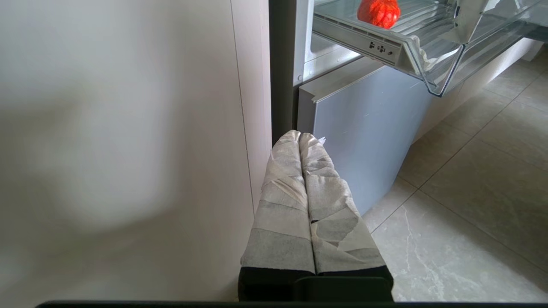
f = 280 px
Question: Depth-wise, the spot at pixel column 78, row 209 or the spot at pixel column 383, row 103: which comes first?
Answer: Checking the spot at pixel column 78, row 209 against the spot at pixel column 383, row 103, the one with less depth is the spot at pixel column 78, row 209.

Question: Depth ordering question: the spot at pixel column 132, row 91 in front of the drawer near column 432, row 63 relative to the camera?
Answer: Yes.

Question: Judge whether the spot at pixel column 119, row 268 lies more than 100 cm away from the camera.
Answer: No.

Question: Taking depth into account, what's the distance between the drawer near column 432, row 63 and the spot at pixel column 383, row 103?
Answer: Between the drawer near column 432, row 63 and the spot at pixel column 383, row 103, the distance is 27.8 cm.

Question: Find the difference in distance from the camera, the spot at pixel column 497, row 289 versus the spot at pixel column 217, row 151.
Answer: The additional distance from the camera to the spot at pixel column 497, row 289, beyond the spot at pixel column 217, row 151, is 50.2 cm.

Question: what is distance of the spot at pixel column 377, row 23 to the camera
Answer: Seen from the camera, the spot at pixel column 377, row 23 lies at a depth of 52.9 cm.

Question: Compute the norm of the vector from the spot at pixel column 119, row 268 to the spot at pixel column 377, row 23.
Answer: Measured point to point, the spot at pixel column 119, row 268 and the spot at pixel column 377, row 23 are 66.8 cm apart.

